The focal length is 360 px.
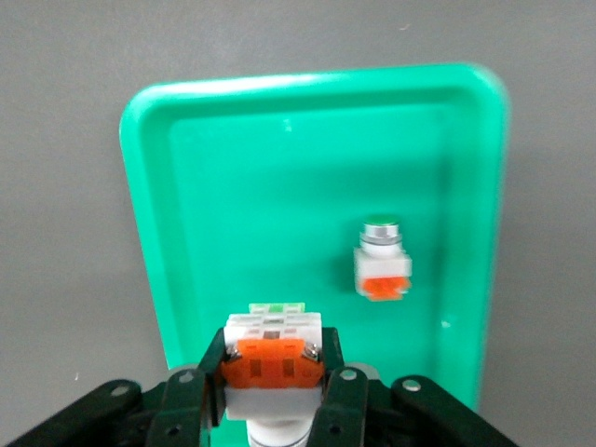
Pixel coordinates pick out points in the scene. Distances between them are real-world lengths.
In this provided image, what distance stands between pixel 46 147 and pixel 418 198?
0.292 m

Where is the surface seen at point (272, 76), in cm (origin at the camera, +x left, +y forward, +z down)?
(1.9, 24.3, -10.2)

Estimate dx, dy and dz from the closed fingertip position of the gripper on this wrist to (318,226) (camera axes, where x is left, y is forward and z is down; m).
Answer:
(-0.024, 0.128, -0.063)

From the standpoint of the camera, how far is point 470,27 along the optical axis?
0.248m

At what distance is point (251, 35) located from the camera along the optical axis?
25.0cm

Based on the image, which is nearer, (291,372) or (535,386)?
(291,372)

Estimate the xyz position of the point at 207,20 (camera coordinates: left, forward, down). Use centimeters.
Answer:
(6.5, 24.8, -14.4)

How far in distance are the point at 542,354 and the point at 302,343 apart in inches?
12.17

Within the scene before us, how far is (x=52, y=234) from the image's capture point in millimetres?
297

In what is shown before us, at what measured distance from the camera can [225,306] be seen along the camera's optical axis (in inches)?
12.39

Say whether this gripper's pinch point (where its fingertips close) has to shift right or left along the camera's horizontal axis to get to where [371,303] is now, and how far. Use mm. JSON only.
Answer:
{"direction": "right", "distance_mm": 71}

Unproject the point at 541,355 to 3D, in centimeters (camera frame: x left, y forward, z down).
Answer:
(-22.3, 33.1, 11.8)

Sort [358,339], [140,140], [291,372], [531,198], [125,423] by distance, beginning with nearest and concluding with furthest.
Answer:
1. [125,423]
2. [291,372]
3. [140,140]
4. [531,198]
5. [358,339]

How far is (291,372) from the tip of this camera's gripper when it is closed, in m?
0.037

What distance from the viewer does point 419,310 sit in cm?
31.5

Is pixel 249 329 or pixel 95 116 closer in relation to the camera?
pixel 249 329

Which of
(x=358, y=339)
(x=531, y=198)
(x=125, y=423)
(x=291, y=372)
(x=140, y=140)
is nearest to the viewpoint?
(x=125, y=423)

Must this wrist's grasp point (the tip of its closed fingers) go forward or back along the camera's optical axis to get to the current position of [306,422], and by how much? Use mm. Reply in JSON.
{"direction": "back", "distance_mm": 18}

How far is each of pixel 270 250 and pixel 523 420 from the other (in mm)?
305

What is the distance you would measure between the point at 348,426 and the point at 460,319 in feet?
0.785

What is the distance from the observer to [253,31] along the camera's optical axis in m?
0.250

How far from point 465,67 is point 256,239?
0.193 meters

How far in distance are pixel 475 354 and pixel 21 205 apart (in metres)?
0.390

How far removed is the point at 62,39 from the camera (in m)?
0.252

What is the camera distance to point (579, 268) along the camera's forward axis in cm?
30.4

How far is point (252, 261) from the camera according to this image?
0.302 meters

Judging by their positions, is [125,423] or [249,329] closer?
[125,423]
